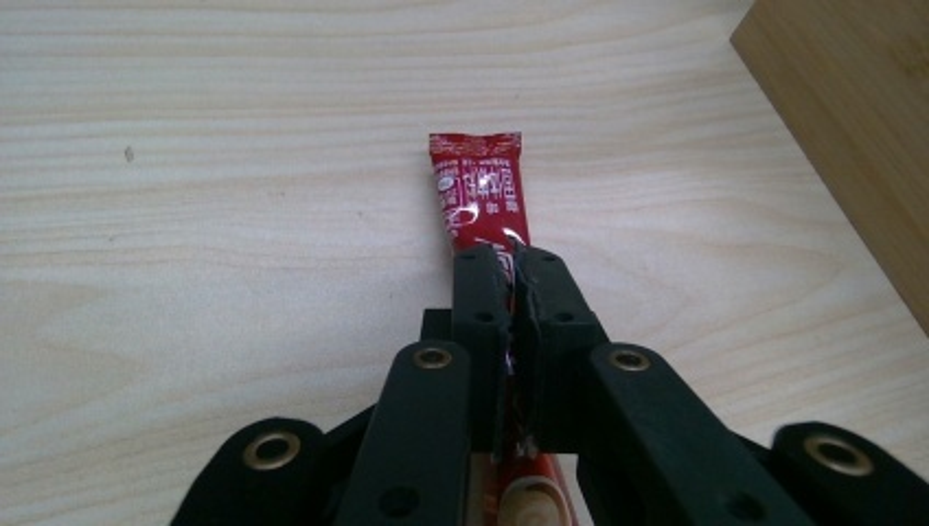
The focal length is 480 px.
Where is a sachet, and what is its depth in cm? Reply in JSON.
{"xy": [478, 198], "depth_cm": 11.8}
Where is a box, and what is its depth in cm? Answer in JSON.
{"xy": [855, 132], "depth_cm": 15.1}
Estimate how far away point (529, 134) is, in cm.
15.9
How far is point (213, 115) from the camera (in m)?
0.149
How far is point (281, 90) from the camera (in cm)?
15.6
